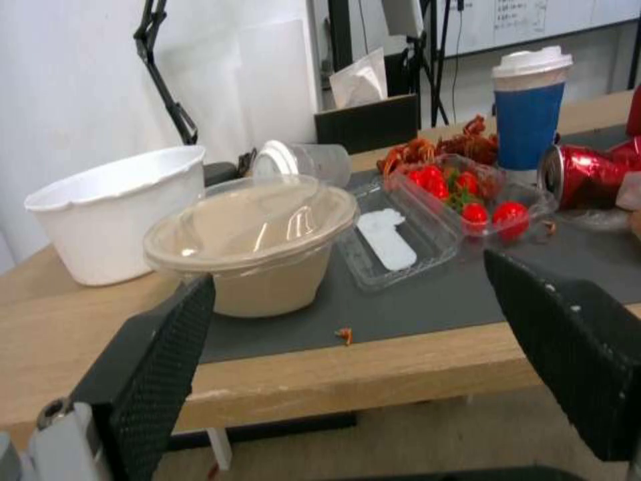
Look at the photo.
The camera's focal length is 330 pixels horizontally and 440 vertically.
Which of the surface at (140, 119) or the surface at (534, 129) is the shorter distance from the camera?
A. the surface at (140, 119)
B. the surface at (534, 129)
B

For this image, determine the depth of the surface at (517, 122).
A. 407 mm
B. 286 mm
A

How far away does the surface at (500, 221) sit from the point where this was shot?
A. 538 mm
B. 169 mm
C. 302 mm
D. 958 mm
C

